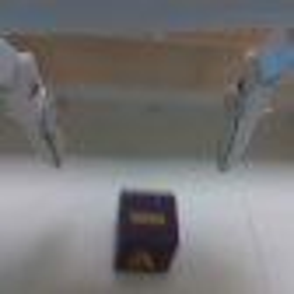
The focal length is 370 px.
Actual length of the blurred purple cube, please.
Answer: 5 cm
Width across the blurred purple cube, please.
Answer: 3 cm
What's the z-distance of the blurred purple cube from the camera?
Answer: 21 cm
